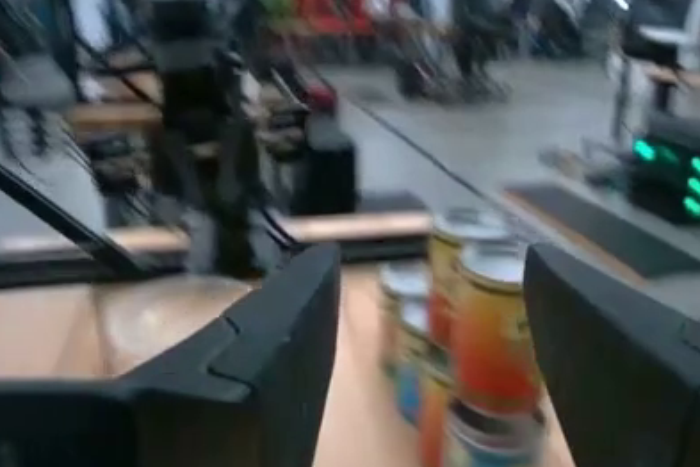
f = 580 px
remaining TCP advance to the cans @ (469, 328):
21.5 cm
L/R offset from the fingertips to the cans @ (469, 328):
Right by 4.9 cm
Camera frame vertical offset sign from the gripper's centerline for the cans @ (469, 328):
Down
